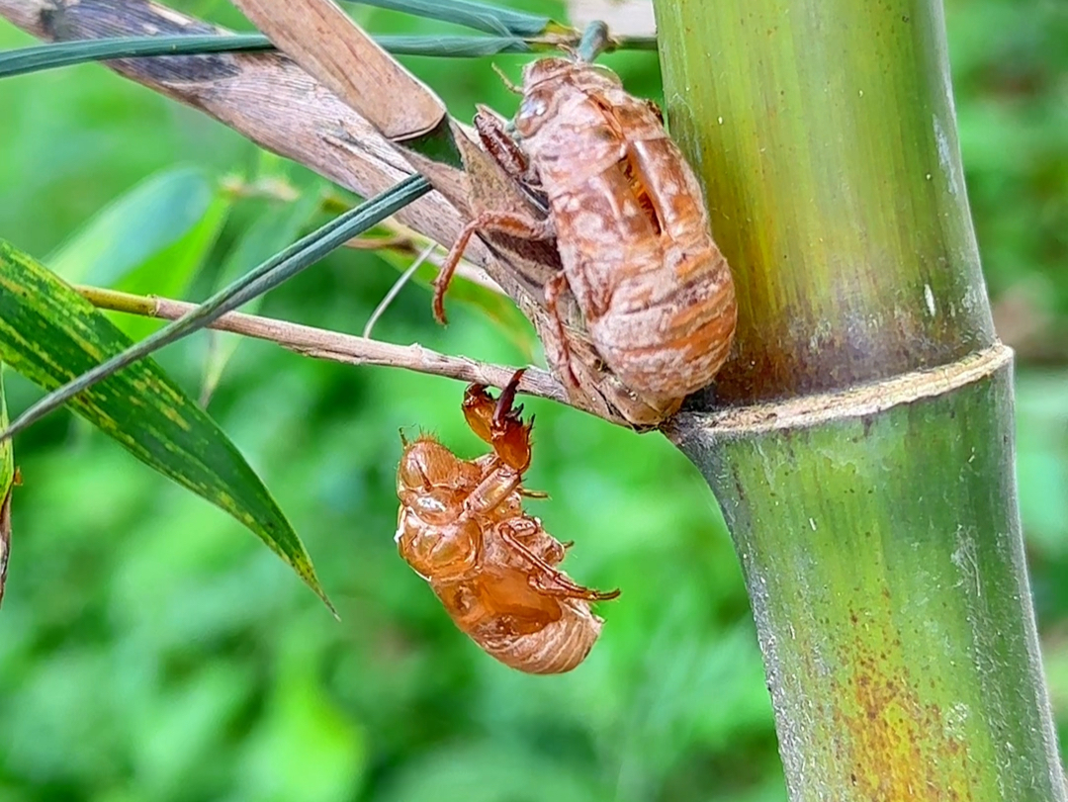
measured depth of the dry brown twig located at x=333, y=342: 15.4 cm.
